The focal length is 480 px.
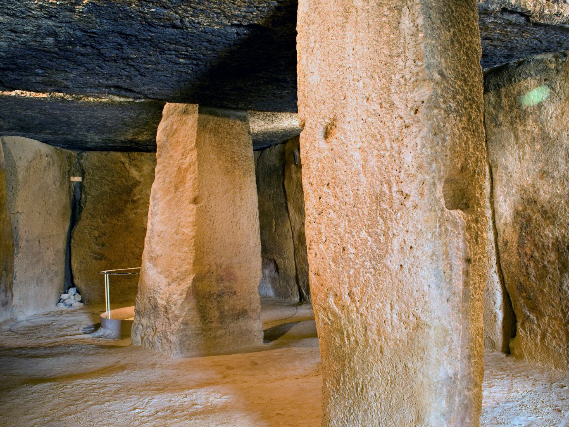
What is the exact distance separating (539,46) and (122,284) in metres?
5.26

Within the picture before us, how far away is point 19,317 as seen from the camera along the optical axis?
16.1 feet

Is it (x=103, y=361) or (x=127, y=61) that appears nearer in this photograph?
(x=127, y=61)

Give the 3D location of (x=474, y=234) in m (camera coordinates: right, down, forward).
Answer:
(0.55, 0.06, 1.37)

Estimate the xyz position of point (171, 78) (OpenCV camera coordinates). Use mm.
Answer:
(-650, -777, 2794)

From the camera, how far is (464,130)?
1.37 m

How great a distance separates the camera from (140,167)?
615 cm

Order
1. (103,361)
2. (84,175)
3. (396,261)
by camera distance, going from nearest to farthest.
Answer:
1. (396,261)
2. (103,361)
3. (84,175)

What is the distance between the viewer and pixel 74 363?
323cm

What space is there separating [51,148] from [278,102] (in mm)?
3440

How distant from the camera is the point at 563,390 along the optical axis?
2.42 metres

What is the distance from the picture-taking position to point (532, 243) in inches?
109

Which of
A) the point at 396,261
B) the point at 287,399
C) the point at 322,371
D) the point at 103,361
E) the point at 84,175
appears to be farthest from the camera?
the point at 84,175

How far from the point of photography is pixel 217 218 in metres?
3.44

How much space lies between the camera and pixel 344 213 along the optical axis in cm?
152

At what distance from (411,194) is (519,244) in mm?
1872

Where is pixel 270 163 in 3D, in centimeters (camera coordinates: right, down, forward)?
(-18, -66, 631)

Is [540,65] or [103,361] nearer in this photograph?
[540,65]

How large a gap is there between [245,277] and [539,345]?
6.46ft

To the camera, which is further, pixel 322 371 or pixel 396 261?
pixel 322 371

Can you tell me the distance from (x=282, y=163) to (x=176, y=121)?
2.70 metres

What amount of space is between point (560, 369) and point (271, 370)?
64.7 inches

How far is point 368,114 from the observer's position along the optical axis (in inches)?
56.4
